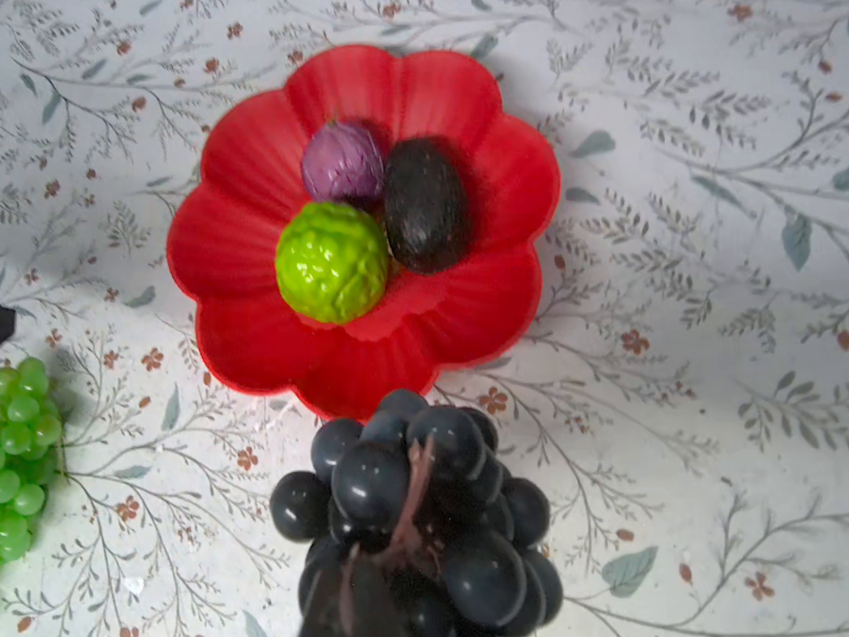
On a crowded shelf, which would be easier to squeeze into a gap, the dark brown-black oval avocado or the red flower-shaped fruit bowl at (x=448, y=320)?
The dark brown-black oval avocado.
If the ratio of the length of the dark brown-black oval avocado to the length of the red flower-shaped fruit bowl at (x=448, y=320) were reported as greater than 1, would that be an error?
Yes.
